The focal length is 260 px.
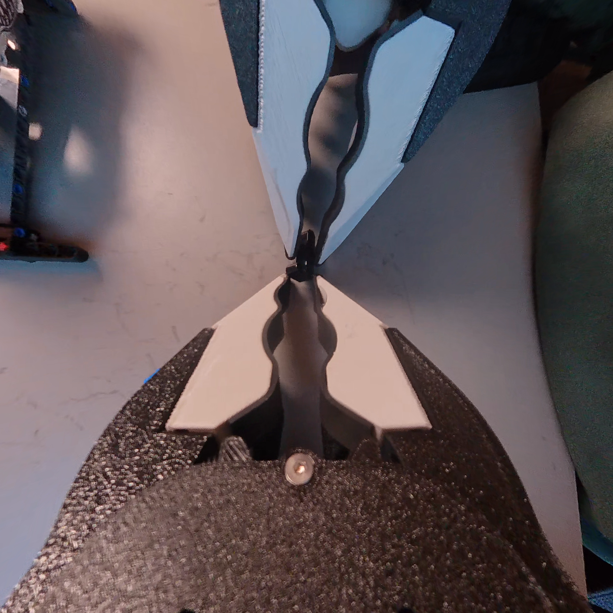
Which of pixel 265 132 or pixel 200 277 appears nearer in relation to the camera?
pixel 265 132

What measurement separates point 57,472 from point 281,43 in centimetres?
20.0

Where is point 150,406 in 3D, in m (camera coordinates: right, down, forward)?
(-0.041, 0.026, 0.068)

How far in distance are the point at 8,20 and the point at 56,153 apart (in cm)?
5.1

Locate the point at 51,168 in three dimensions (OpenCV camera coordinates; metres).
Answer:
(-0.138, -0.075, 0.140)

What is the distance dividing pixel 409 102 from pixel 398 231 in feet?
0.278

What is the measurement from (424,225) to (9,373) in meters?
0.246

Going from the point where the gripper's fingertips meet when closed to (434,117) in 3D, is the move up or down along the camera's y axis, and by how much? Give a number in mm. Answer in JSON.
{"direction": "up", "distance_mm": 59}

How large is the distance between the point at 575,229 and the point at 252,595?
9.43 inches

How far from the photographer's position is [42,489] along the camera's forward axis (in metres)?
0.117

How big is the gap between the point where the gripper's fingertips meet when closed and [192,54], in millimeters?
166

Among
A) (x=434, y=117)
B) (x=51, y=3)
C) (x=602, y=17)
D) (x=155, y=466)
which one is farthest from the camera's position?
(x=602, y=17)

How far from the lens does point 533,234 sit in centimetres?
19.6

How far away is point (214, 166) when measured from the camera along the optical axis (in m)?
0.157

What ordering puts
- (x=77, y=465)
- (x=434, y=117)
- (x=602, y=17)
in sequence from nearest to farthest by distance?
1. (x=434, y=117)
2. (x=77, y=465)
3. (x=602, y=17)

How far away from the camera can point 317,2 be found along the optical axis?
0.083 metres

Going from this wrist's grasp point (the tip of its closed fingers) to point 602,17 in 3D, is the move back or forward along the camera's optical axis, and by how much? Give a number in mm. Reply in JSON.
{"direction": "forward", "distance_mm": 46}

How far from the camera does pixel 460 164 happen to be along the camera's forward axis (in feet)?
0.634

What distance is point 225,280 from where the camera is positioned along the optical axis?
14.8 centimetres

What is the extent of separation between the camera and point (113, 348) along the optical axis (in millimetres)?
132

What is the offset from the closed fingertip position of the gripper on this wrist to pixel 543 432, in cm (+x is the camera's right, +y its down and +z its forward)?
(15.6, 9.8, 1.7)

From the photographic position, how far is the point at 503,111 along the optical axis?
210 millimetres

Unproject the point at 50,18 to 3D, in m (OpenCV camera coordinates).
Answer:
(-0.151, -0.171, 0.152)

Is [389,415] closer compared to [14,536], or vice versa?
[389,415]

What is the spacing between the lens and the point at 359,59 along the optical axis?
5.65 inches

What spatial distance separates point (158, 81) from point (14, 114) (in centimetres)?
7.6
